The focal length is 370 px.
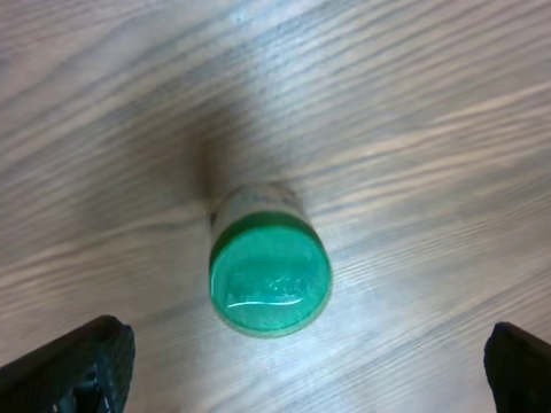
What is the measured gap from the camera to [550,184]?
0.951 ft

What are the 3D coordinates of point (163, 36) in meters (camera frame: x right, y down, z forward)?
(-0.068, -0.104, 0.232)

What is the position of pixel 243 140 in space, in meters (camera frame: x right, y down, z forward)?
(-0.021, -0.045, 0.256)

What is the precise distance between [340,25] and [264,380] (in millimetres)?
284

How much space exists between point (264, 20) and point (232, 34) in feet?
0.073

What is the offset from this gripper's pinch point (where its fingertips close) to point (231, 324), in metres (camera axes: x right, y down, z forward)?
(-0.030, 0.029, 0.107)

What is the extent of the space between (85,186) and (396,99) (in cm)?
21.9

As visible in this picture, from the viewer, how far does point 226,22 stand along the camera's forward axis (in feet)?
0.763

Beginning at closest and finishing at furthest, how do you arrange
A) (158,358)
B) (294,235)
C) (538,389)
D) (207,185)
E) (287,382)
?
(538,389), (294,235), (207,185), (158,358), (287,382)

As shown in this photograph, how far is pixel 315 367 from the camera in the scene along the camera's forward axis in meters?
0.322

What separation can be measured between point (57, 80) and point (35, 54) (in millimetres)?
18

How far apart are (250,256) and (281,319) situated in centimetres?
3.9

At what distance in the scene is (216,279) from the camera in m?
0.193

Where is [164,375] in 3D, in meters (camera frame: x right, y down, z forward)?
(-0.089, 0.138, 0.309)

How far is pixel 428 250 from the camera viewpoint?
11.71 inches

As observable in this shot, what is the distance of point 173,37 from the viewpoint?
0.764 feet

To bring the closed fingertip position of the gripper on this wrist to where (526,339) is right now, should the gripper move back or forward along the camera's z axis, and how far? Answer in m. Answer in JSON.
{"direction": "back", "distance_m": 0.018}

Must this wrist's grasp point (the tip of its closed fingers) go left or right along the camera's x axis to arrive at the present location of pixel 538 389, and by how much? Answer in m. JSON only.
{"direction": "right", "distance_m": 0.048}

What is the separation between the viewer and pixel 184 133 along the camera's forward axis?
0.824 feet

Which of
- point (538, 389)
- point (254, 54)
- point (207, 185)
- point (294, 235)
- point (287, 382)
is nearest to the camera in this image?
point (538, 389)

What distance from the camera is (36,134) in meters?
0.243

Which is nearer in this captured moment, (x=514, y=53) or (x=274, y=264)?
(x=274, y=264)

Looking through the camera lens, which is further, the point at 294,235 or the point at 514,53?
the point at 514,53

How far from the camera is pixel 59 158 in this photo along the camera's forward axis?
0.816 ft

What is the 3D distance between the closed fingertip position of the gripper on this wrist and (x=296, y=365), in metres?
0.247

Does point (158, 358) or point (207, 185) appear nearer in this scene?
point (207, 185)

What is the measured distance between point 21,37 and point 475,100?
29.6 cm
